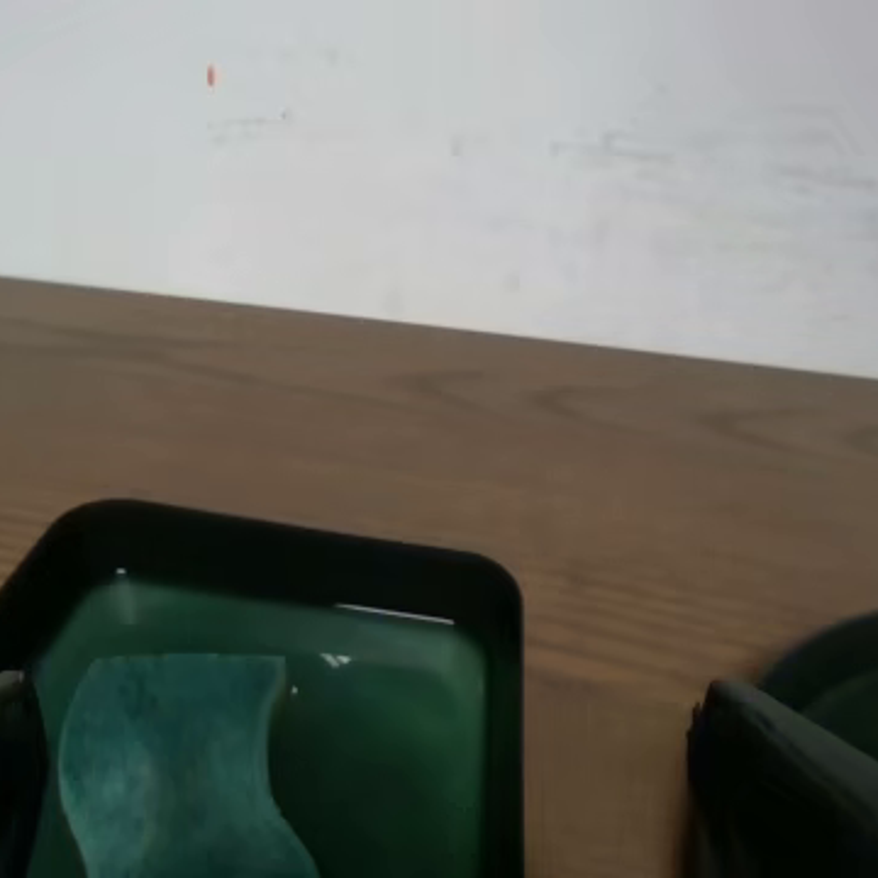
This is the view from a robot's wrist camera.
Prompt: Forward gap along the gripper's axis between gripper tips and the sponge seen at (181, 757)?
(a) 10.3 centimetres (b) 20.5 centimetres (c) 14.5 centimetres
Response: a

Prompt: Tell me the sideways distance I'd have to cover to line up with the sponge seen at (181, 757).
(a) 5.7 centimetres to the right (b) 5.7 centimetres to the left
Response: b

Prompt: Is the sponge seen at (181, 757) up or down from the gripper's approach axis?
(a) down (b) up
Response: a

